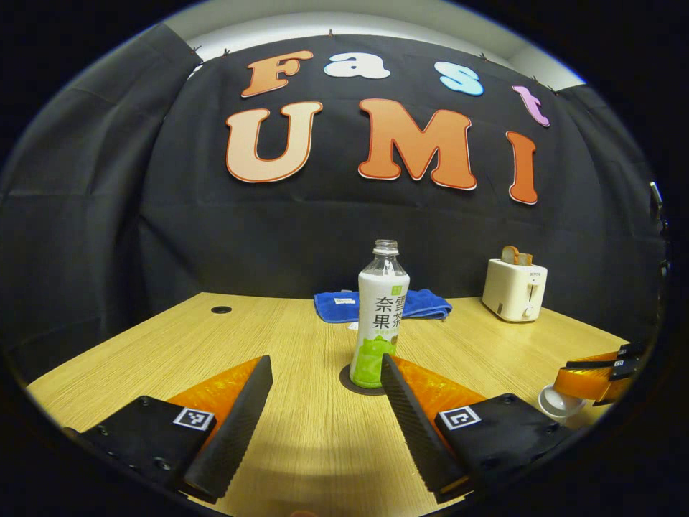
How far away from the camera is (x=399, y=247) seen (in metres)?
0.674

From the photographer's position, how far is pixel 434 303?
0.597 m

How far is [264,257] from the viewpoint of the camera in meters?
0.677

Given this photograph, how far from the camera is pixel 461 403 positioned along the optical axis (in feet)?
0.255

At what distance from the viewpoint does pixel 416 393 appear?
9.3cm

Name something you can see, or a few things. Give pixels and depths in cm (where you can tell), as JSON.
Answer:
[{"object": "wooden counter", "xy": [267, 337], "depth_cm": 42.9}, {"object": "water bottle", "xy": [380, 316]}, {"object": "dark round coaster", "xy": [347, 380], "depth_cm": 30.0}]

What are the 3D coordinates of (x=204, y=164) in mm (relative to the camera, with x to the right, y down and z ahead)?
(-446, -357, 589)

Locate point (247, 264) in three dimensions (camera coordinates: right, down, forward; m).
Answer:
(-0.308, 0.021, 0.682)

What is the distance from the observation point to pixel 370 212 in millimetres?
645

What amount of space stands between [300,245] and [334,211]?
15.2 cm

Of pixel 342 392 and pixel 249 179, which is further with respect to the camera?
pixel 249 179

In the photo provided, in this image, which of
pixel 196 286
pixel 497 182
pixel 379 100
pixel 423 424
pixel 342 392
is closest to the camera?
pixel 423 424

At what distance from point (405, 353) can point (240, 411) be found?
37.4 centimetres

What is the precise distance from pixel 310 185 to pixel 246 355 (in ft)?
1.700

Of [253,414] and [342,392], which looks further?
[342,392]

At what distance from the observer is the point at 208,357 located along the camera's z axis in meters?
0.317

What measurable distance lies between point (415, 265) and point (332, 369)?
0.465 m

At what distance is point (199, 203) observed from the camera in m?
0.622
